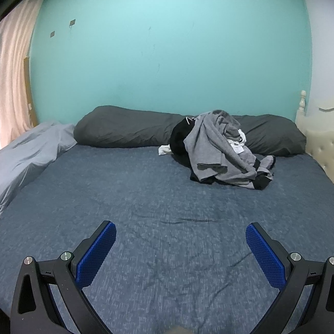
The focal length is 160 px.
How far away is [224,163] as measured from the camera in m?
0.714

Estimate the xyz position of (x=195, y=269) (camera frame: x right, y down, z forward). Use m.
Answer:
(0.075, 0.290, 0.373)

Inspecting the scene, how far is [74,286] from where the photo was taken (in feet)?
0.152

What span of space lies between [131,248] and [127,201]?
224mm

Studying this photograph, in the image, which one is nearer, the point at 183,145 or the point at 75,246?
the point at 75,246

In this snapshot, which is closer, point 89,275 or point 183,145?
point 89,275

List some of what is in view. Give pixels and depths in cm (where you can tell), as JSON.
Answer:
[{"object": "bed", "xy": [154, 206], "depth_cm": 59.1}, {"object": "long dark grey pillow", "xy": [129, 131], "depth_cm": 98.7}, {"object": "crumpled pale grey duvet", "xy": [18, 164]}, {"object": "turquoise wall", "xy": [169, 56], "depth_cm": 99.7}]

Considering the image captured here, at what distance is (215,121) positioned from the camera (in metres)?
0.762

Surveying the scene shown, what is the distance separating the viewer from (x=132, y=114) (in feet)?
3.537

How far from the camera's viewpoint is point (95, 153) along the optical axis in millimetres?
958

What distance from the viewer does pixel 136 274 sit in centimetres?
35.4

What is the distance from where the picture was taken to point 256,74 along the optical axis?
3.203 feet

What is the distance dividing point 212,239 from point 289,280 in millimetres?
467

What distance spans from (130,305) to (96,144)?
975mm

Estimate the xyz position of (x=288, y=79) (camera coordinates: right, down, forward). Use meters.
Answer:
(1.035, -0.804, 0.921)

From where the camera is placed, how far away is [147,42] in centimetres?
94.3

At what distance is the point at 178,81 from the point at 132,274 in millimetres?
1216
